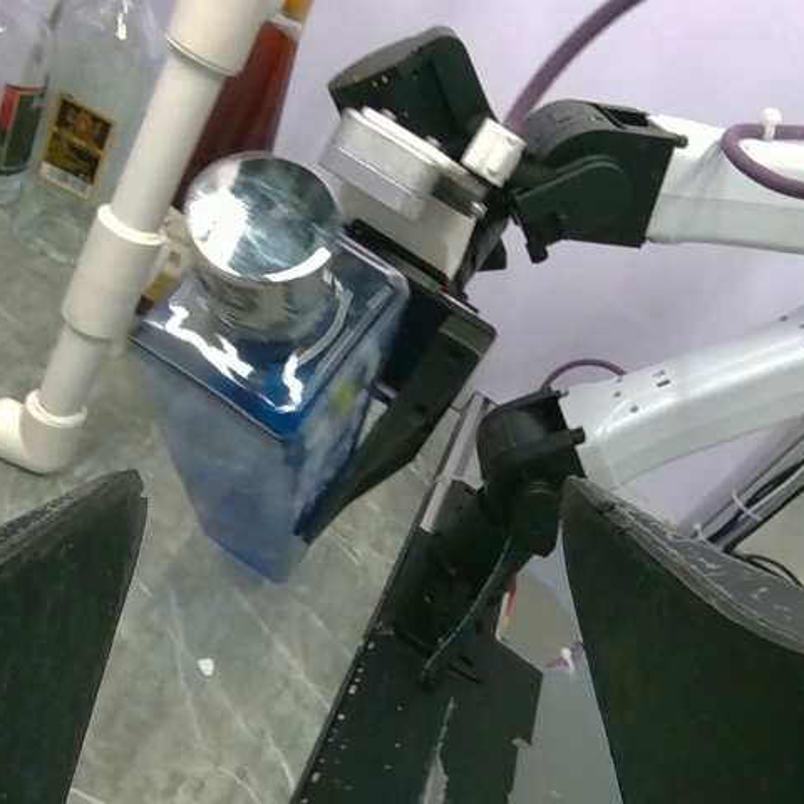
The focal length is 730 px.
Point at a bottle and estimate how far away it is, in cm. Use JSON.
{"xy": [260, 344], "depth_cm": 18.0}
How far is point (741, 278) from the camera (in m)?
0.69
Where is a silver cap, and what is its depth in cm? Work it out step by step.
Pixel: (260, 208)
Opposite edges: (245, 154), (291, 334)
Size in the image = sqrt((291 - 245)^2 + (334 - 154)^2) = 186 px
Physical size ≈ 4.2 cm
Depth = focal length * physical size / size in the image = 730 * 4.2 / 186 = 16.5 cm
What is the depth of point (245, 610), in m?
0.43
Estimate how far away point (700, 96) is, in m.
0.64
